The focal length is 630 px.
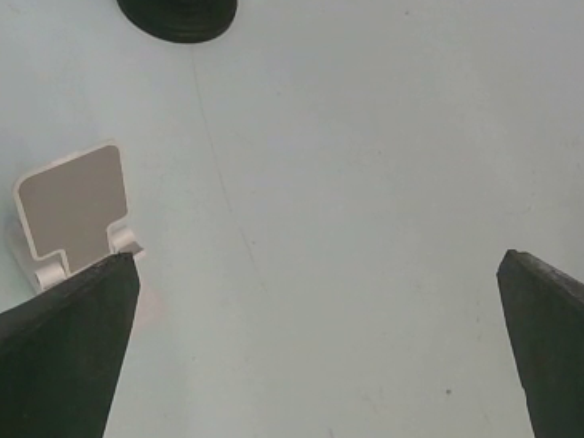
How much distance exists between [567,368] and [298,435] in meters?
0.36

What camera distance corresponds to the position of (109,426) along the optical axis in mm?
412

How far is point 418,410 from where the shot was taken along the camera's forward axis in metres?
0.48

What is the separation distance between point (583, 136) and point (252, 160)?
0.39 meters

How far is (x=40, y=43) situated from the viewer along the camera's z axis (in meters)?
0.52

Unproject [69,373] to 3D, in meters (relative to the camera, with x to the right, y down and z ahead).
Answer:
(-0.040, 0.027, 0.115)

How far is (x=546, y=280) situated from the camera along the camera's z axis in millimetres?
118

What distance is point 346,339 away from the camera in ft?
1.60

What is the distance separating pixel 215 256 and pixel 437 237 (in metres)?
0.20

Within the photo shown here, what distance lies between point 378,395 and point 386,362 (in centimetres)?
2.7

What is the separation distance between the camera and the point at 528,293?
0.414ft

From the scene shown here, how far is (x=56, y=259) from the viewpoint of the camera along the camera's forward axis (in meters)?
0.41

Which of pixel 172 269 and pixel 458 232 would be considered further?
pixel 458 232

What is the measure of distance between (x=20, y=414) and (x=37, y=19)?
0.50 m

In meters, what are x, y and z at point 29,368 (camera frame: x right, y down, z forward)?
(-0.041, 0.023, 0.101)

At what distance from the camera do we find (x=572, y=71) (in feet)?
2.38

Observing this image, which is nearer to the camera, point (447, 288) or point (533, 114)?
point (447, 288)

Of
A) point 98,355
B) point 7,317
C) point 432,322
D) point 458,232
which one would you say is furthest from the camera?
point 458,232

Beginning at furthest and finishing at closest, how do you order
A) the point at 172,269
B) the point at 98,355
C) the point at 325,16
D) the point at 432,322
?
the point at 325,16
the point at 432,322
the point at 172,269
the point at 98,355

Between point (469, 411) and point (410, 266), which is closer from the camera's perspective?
point (469, 411)

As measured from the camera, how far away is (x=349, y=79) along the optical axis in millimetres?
607

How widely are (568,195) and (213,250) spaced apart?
0.38 meters

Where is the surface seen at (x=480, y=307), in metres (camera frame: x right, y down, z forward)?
(0.164, 0.076, 0.538)
